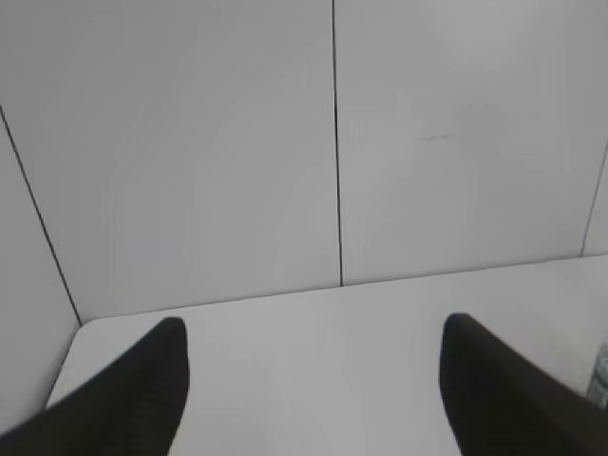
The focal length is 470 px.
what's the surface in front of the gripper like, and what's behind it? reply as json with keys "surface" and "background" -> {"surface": "plain, pale and flat", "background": "light grey panels with dark seams"}
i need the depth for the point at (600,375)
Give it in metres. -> 0.469
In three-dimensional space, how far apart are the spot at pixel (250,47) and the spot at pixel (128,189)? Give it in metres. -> 0.244
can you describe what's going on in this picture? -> two dark, blurry gripper fingers reach in from the bottom over a mostly empty pale surface. plain light grey panels stand behind it, and part of a greyish-green object pokes in at the right edge.
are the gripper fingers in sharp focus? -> no, they're blurry
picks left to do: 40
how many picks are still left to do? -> there are 40 picks left to do.
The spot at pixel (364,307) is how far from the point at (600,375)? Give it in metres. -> 0.311
